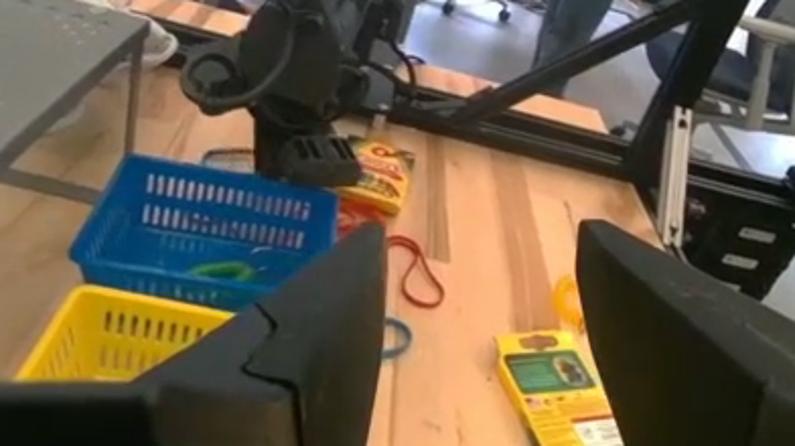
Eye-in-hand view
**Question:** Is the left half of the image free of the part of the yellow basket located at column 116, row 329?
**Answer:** no

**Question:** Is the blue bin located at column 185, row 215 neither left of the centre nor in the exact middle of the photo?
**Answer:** no

